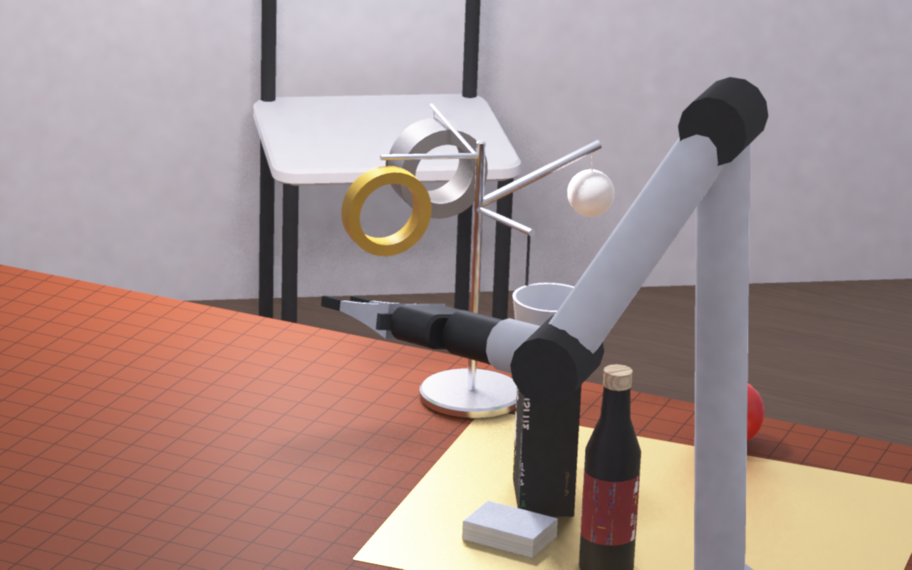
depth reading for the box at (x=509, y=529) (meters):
3.1
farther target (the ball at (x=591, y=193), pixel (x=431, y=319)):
ball at (x=591, y=193)
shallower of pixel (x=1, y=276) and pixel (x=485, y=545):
pixel (x=485, y=545)
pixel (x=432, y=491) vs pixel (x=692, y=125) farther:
pixel (x=432, y=491)
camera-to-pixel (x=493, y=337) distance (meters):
2.5
